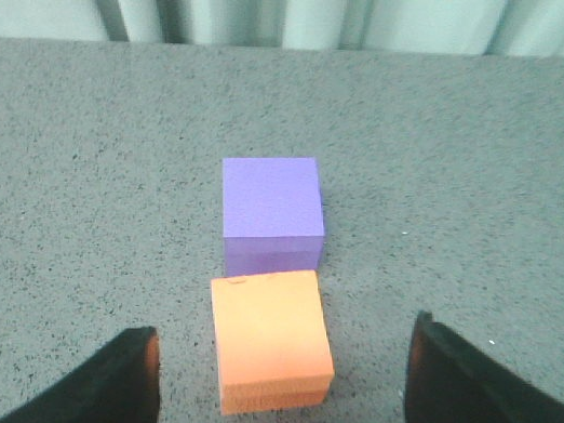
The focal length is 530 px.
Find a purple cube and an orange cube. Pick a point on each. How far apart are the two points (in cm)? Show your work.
Purple cube: at (273, 233), depth ≈ 31.1 cm
Orange cube: at (273, 348), depth ≈ 27.3 cm
Difference in the image plane ≈ 6.0 cm
Depth difference = 31.1 − 27.3 = 3.8 cm
Straight-line distance = √(difference in the image plane² + depth difference²) = √(6.0² + 3.8²) = 7.1 cm
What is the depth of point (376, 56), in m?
0.492
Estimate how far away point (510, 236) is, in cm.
39.2
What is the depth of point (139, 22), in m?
0.477
